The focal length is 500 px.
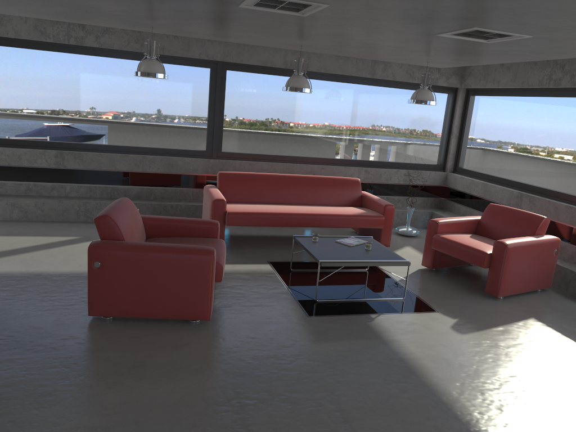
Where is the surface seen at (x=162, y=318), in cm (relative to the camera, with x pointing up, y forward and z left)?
(-87, 425, 107)

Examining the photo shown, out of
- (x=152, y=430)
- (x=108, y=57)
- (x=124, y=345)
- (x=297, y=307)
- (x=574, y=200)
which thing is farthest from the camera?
(x=108, y=57)

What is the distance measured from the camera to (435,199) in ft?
29.9

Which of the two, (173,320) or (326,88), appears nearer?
(173,320)

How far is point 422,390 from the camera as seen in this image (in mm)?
3602

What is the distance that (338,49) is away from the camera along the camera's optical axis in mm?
6293

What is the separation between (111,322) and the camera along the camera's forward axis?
4211 millimetres

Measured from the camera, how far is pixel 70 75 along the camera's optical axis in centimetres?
715

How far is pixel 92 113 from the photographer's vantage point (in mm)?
7353

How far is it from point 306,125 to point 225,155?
1444 millimetres

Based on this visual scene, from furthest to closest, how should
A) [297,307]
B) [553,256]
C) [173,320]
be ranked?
[553,256] > [297,307] > [173,320]

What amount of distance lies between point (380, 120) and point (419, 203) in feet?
5.51

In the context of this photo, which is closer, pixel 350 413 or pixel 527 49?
pixel 350 413

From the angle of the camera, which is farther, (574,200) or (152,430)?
(574,200)

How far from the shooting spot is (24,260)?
5.45 m

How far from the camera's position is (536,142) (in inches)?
286

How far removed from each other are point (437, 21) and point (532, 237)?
10.1 feet

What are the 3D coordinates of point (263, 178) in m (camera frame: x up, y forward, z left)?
(0.56, 7.32, 0.36)

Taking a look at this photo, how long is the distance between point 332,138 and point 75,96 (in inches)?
159

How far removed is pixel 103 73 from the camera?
726 cm

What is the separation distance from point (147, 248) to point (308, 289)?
1938 millimetres

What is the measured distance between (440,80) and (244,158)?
363 cm

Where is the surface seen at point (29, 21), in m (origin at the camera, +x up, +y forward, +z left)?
(2.62, 6.73, 3.49)
